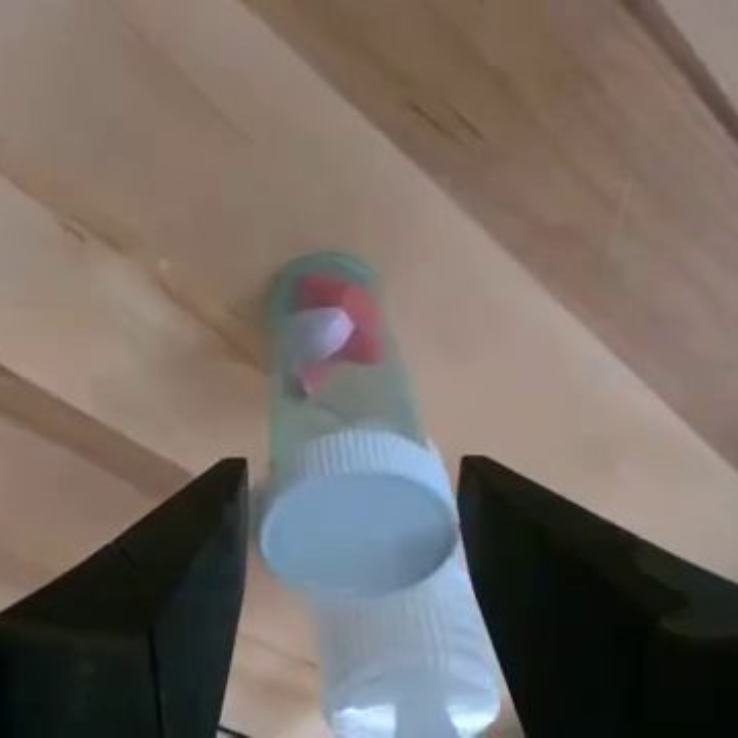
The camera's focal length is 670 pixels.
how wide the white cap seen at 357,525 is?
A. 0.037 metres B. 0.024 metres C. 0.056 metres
B
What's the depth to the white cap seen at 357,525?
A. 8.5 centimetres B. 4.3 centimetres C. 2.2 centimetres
A
